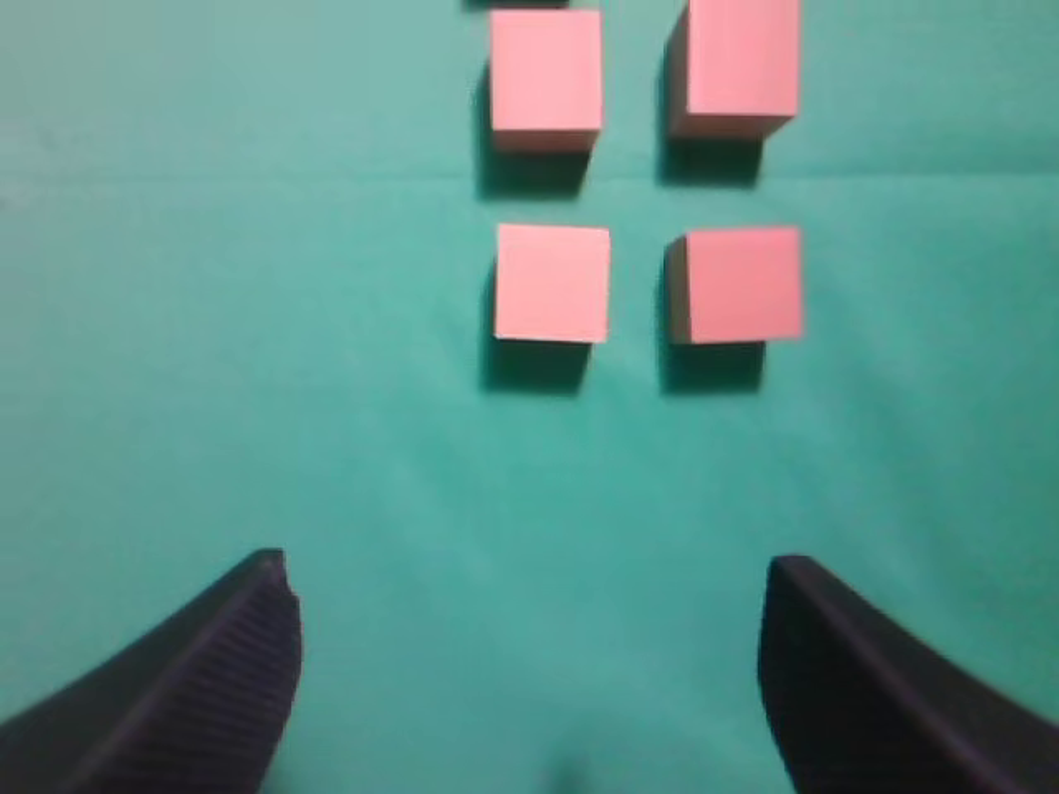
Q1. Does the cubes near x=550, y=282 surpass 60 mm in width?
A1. nope

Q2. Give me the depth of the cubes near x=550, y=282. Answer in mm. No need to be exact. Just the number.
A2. 218

